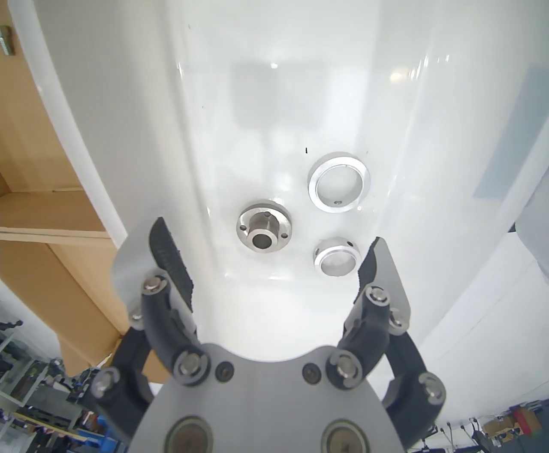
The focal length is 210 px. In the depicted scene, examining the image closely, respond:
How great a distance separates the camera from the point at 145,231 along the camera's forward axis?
95mm

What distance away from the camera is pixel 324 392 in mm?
53

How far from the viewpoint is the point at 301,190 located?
185mm

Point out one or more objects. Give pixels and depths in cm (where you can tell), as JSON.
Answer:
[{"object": "large ring", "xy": [339, 181]}, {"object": "small ring", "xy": [338, 257]}, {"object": "flanged hub", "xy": [262, 231], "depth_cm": 18.6}]

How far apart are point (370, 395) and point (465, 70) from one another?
0.658ft

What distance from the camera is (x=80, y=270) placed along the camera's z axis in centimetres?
28.6

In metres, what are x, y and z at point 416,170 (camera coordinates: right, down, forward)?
(0.124, -0.050, 0.167)

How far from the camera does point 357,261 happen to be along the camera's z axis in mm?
211

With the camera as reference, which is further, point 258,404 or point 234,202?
point 234,202

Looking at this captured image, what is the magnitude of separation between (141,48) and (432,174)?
9.57 inches

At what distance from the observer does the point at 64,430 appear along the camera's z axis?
2482 mm

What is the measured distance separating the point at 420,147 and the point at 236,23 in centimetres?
15.9

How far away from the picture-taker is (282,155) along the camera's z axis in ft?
0.55

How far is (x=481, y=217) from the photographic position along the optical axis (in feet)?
0.61

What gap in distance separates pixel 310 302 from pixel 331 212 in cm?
15.1

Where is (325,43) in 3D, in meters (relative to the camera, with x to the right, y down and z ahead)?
(0.037, -0.120, 0.126)

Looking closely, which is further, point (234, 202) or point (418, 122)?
point (234, 202)

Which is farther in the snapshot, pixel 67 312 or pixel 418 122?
pixel 67 312
